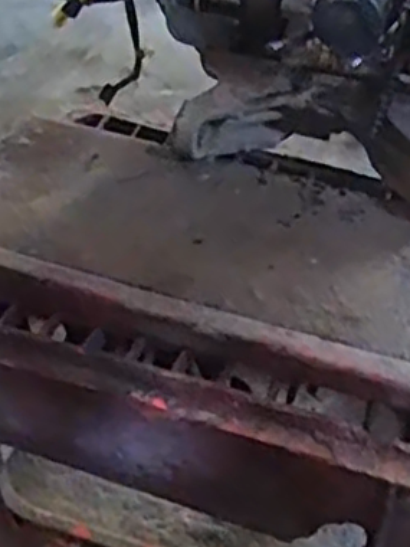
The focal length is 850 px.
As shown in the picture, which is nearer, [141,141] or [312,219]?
[312,219]

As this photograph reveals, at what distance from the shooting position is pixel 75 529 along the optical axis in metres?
0.761

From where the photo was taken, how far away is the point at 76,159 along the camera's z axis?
0.676 meters

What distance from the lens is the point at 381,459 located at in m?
0.529

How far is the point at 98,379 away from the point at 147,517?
26.7cm

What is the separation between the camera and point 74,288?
587 millimetres

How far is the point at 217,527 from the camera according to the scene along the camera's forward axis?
78.4cm

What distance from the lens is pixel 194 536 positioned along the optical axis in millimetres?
782

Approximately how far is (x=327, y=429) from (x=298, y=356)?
0.158ft

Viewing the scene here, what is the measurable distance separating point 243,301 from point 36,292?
144mm

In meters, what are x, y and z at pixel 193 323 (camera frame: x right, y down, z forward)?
(-0.007, 0.032, 0.566)

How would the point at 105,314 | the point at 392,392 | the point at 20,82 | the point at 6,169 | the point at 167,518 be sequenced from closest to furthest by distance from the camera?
the point at 392,392
the point at 105,314
the point at 6,169
the point at 167,518
the point at 20,82

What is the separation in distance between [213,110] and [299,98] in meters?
0.068

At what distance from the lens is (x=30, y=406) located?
25.03 inches

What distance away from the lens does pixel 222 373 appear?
567 millimetres

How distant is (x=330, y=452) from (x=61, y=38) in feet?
2.952

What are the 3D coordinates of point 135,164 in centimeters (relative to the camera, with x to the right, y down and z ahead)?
(-5.5, -8.7, 67.8)

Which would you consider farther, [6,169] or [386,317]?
[6,169]

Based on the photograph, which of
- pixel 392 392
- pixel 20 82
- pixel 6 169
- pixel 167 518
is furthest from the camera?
pixel 20 82

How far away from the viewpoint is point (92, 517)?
2.626 ft

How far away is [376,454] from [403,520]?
6.4cm

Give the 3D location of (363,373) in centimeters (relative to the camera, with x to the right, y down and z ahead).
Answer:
(9.8, 6.1, 53.1)

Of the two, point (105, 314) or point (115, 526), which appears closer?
point (105, 314)
